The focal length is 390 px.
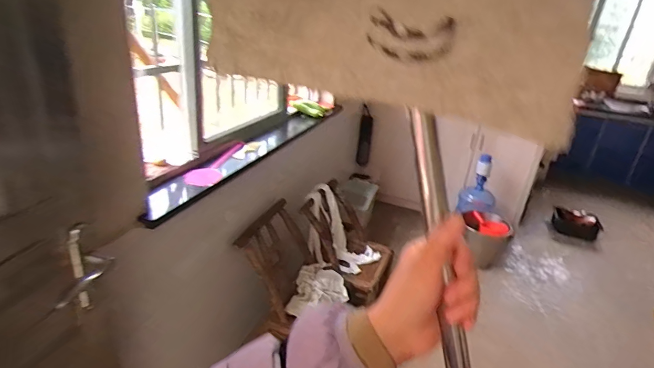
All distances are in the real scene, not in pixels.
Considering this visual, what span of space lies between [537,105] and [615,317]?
251.9cm

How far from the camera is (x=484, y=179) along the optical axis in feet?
8.54

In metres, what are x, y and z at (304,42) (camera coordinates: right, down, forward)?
(-0.018, -0.114, 0.314)

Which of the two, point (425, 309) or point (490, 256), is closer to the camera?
point (425, 309)

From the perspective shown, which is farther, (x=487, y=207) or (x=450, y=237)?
(x=487, y=207)

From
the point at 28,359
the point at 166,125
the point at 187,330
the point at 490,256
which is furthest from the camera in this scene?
the point at 490,256

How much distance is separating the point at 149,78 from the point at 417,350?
48.25 inches

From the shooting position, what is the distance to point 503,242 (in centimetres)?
238.8

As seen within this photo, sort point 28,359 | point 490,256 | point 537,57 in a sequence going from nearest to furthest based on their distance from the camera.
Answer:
point 537,57
point 28,359
point 490,256

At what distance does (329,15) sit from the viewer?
303 millimetres

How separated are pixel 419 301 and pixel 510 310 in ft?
7.16

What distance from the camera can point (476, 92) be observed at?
0.28 meters

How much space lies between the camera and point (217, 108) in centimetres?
169.5

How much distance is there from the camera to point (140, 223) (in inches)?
38.94

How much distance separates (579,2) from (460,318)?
0.772 feet

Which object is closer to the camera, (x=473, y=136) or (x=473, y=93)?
(x=473, y=93)

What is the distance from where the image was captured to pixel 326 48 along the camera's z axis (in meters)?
0.31

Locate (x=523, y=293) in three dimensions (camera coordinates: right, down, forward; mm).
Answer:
(1155, 645, 2298)

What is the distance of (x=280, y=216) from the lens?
1.65 meters

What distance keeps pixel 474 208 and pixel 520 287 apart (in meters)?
0.56

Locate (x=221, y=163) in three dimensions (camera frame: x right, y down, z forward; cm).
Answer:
(-38.8, -7.4, 143.2)

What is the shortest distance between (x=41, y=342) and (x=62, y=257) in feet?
0.48

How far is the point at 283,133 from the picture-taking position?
188.4 cm
